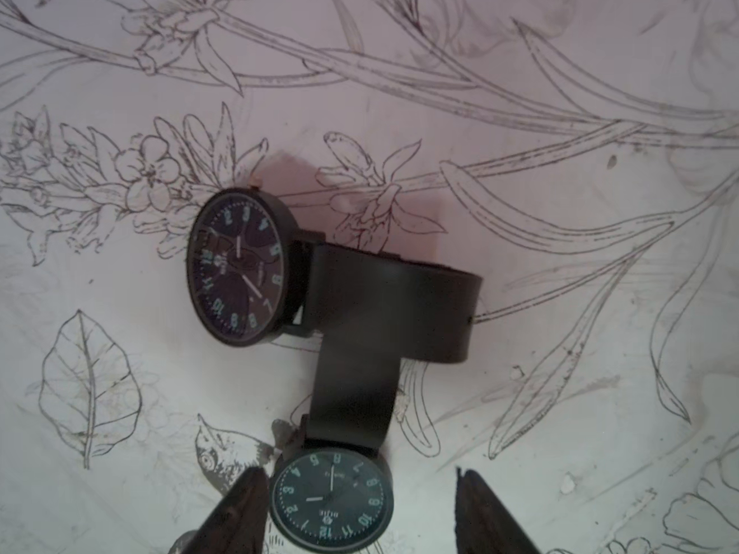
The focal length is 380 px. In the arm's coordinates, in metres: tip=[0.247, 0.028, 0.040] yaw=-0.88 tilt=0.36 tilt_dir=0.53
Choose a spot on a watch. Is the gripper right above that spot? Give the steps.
Watch: pixel (271, 282)
Going straight down, the gripper lands at: (360, 449)
Gap right in the image ≈ -0.023 m
Gap up in the image ≈ 0.049 m
Image right, in the arm's axes = (cos(yaw), sin(yaw)) = (cos(-0.88), sin(-0.88)) = (0.637, -0.771)
Image up, in the arm's axes = (-sin(yaw), cos(yaw)) = (0.771, 0.637)
Move = gap right × image right + gap up × image up = -0.023 × (0.637, -0.771) + 0.049 × (0.771, 0.637) = (0.023, 0.049) m
Goal = tip + move = (0.247, 0.028) + (0.023, 0.049) = (0.270, 0.077) m
Length of the move = √(0.023² + 0.049²) = 0.054 m
Lined up (within 0.02 m)? 0.054 ≥ 0.02, so no
